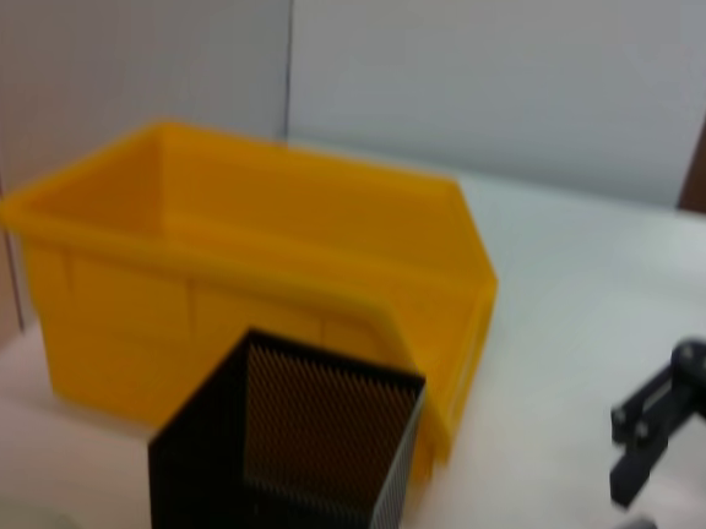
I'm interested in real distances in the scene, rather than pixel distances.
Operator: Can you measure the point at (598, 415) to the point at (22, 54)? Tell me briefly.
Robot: Looks like 14.9 inches.
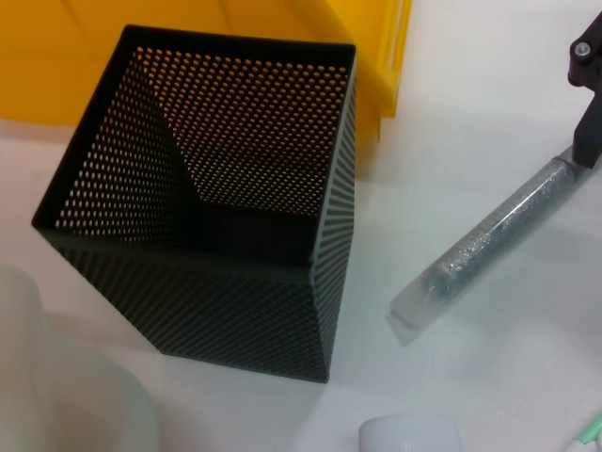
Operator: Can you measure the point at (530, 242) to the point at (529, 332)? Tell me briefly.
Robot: Looks like 1.6 inches.
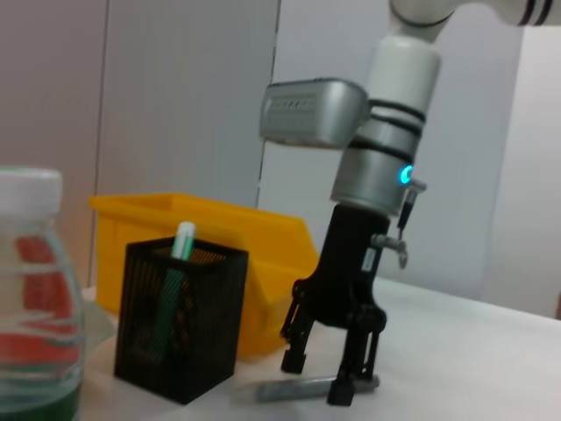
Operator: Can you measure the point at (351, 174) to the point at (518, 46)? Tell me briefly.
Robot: Looks like 22.6 inches.
